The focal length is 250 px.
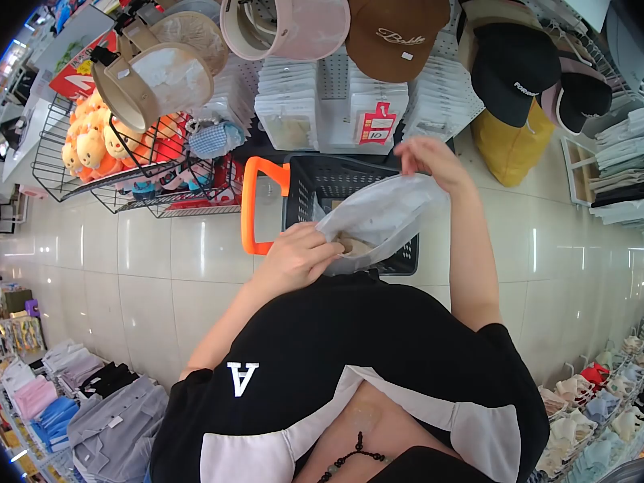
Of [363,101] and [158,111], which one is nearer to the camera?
[158,111]

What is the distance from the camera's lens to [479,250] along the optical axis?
32.0 centimetres

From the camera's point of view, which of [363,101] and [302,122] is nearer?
[363,101]

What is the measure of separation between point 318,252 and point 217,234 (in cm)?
122.1

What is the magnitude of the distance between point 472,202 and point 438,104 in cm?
37.2

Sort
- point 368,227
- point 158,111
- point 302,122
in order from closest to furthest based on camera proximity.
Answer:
point 158,111 → point 302,122 → point 368,227

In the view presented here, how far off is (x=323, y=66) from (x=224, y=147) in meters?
0.426

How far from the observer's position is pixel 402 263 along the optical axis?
0.913 meters

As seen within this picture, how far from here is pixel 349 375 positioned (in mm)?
197

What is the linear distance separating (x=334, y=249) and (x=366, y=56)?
402mm

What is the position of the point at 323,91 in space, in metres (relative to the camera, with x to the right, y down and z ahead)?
(0.001, -0.588, 0.844)

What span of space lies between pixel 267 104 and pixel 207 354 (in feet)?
1.798

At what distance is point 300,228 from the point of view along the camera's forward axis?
13.24 inches

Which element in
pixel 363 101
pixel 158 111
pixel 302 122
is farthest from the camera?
pixel 302 122

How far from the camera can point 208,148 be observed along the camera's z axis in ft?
2.076

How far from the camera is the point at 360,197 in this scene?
40.0 centimetres

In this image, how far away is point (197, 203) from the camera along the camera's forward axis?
4.510ft

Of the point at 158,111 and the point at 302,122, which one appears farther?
the point at 302,122

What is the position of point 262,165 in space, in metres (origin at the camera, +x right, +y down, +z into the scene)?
(-0.141, -0.183, 0.566)

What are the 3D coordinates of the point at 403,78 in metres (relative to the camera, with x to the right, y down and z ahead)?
(0.161, -0.333, 0.406)

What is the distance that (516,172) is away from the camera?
1.066 m

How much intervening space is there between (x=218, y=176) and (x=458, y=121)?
3.062 feet

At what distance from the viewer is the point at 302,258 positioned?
29.8 centimetres
